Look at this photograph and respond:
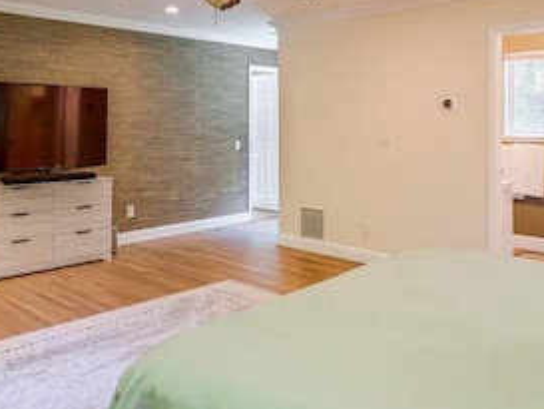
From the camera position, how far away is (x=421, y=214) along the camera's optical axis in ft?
16.2

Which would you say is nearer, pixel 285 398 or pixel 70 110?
pixel 285 398

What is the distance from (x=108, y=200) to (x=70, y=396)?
2.79 meters

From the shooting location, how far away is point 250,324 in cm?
189

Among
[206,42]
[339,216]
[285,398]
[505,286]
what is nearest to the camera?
[285,398]

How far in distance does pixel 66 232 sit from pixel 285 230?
216 centimetres

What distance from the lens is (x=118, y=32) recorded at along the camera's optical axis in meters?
5.72

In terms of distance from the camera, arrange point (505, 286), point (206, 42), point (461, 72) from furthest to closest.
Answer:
point (206, 42) > point (461, 72) > point (505, 286)

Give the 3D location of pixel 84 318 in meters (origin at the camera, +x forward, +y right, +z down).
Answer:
(3.81, -1.22, 0.72)

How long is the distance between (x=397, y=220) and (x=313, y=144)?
1.14 meters

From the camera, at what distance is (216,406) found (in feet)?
4.91

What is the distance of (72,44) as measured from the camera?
212 inches

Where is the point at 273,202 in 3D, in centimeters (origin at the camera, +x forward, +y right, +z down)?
(809, 2, -5)

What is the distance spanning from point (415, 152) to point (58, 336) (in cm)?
311

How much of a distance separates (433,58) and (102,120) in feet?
10.0

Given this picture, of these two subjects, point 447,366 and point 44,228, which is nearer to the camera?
point 447,366

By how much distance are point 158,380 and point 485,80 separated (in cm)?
368

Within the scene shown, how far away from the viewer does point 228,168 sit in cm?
705

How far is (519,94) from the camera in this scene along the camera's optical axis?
20.1 feet

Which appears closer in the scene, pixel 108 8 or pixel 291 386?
pixel 291 386

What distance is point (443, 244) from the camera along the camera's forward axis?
481cm

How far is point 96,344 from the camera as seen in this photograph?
3.36 metres

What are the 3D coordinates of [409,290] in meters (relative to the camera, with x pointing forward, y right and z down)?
(2.23, 0.52, 0.32)
